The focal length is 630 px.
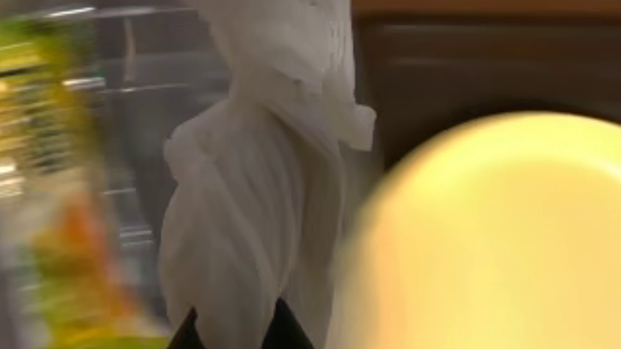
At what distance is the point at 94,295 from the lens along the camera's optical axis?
0.229 m

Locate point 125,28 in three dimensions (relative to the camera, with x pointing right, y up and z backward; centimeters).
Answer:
(-8.0, 6.2, -25.8)

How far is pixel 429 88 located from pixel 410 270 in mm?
83

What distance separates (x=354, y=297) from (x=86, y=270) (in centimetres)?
10.5

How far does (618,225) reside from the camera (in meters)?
0.291

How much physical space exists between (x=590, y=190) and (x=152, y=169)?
0.620 feet

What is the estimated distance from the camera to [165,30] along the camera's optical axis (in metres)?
0.266

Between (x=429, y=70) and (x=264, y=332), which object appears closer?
(x=264, y=332)

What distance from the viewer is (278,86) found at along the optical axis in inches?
3.36

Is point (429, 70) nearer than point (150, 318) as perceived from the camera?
No

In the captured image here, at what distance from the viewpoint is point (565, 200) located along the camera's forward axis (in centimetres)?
28.9

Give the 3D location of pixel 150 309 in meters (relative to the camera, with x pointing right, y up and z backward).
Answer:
(-0.062, -0.051, -0.241)

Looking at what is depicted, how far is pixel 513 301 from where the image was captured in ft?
0.914

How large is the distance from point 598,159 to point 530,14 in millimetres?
77

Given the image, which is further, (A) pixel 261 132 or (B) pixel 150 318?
(B) pixel 150 318

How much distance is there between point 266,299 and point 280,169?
17 mm

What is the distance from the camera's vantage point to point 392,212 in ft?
0.854

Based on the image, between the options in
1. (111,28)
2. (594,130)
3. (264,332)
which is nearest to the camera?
(264,332)

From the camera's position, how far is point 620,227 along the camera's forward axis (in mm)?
291

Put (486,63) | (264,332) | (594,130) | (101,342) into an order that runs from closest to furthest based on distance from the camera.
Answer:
1. (264,332)
2. (101,342)
3. (594,130)
4. (486,63)

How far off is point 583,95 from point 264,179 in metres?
0.259

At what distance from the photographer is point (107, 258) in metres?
0.228

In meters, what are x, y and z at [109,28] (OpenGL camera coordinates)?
(-0.085, 0.062, -0.255)
